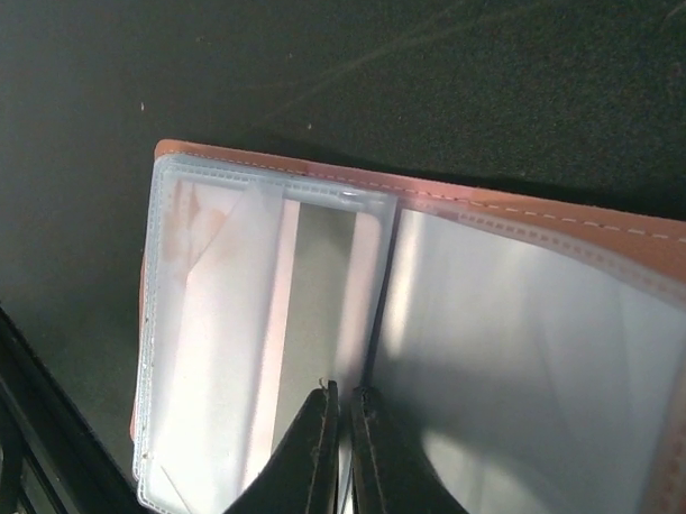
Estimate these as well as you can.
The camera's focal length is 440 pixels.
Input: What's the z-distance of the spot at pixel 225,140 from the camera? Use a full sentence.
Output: The spot at pixel 225,140 appears at a camera distance of 12.6 centimetres.
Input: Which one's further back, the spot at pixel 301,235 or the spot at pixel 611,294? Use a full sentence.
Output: Between the spot at pixel 301,235 and the spot at pixel 611,294, the greater distance from the camera belongs to the spot at pixel 301,235.
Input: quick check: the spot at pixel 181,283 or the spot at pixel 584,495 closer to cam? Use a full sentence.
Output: Weighing the spot at pixel 181,283 against the spot at pixel 584,495 for camera distance, the nearer is the spot at pixel 584,495.
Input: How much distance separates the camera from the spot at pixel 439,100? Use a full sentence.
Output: Seen from the camera, the spot at pixel 439,100 lies at a depth of 8.8 centimetres.
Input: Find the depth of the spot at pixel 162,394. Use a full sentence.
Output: The z-distance from the camera to the spot at pixel 162,394 is 12.7 centimetres.
